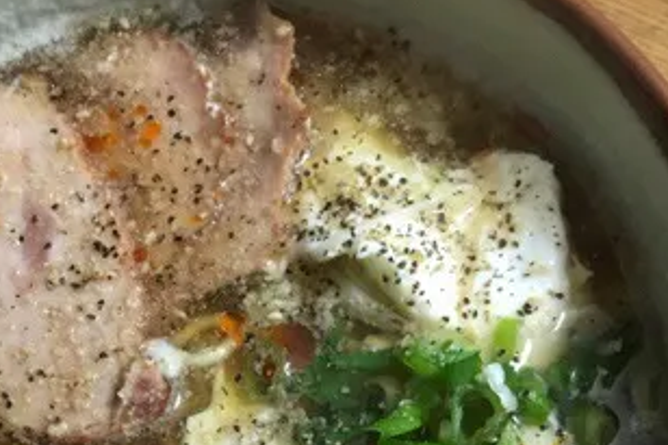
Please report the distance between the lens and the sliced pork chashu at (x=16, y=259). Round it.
36 cm
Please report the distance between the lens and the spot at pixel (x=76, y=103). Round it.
37 cm
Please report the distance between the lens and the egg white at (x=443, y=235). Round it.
34 cm
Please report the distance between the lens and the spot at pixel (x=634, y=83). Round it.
32 cm
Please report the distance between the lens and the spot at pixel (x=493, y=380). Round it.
33 cm
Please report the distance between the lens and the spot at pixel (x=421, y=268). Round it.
34 cm
